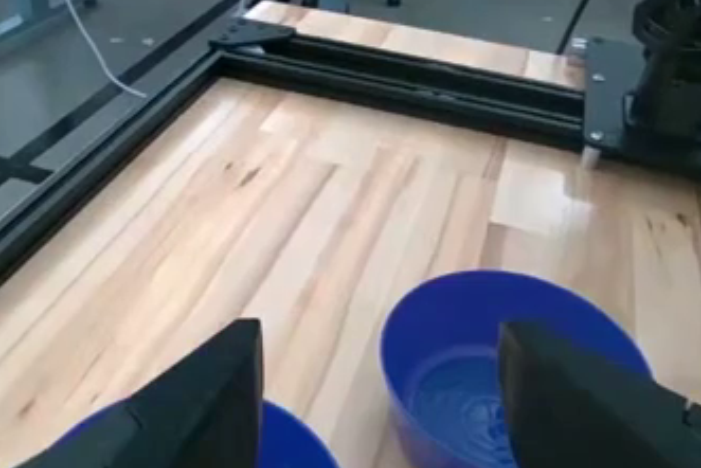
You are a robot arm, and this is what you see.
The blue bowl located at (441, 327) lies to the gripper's right.
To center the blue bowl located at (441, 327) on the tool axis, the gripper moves 4.9 cm to the right and 10.7 cm down.
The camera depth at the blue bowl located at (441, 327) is 34.8 cm.
